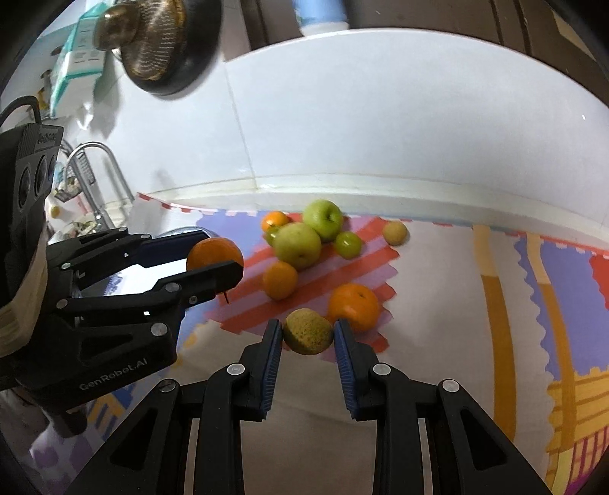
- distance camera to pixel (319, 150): 27 centimetres
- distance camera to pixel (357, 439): 12 centimetres
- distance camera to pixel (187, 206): 40 centimetres
